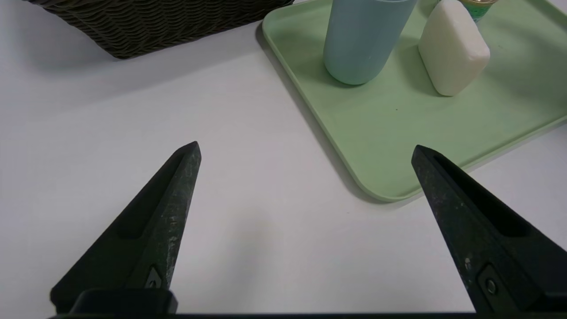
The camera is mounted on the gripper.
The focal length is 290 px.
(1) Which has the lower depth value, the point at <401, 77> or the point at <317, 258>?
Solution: The point at <317, 258>, by the look of it.
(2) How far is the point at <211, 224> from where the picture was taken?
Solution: Looks like 23.7 cm.
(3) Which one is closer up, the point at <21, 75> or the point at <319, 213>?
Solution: The point at <319, 213>, by the look of it.
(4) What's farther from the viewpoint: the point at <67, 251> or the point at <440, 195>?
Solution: The point at <67, 251> sits farther back.
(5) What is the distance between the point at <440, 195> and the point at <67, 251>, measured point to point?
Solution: About 26.2 cm, straight-line.
